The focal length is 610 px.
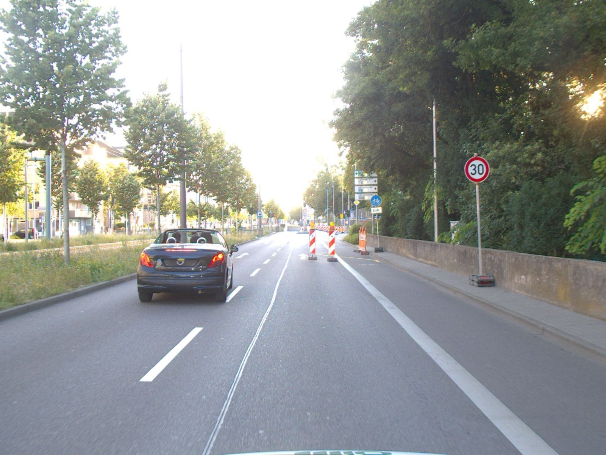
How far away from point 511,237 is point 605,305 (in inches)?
254

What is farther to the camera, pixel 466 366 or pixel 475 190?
pixel 475 190

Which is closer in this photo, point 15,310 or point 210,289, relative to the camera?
point 15,310

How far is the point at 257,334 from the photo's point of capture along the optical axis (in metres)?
8.57

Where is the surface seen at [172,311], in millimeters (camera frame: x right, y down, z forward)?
(-2239, 1366, 10515)

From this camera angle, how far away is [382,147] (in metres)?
30.4

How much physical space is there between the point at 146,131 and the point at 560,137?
16.4 metres

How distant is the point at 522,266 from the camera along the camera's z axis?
12.6 m

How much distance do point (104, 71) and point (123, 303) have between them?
6005 millimetres

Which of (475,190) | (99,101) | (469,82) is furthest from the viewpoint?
(469,82)

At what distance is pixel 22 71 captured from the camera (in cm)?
1522

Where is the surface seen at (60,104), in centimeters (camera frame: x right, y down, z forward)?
(-591, -285, 1495)

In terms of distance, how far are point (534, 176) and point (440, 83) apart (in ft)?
14.8

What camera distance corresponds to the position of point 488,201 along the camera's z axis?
1695cm

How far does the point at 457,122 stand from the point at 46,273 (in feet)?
41.7

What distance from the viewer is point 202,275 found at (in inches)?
433

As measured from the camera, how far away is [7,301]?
10121mm

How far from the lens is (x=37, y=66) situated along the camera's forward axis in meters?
14.9

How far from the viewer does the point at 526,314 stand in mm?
9898

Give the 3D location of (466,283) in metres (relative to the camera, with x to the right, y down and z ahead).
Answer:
(3.96, 1.29, 14.75)

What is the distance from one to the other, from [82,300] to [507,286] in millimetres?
8991

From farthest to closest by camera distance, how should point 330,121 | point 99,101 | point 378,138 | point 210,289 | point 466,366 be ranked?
point 330,121, point 378,138, point 99,101, point 210,289, point 466,366

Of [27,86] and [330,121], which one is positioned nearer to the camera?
[27,86]
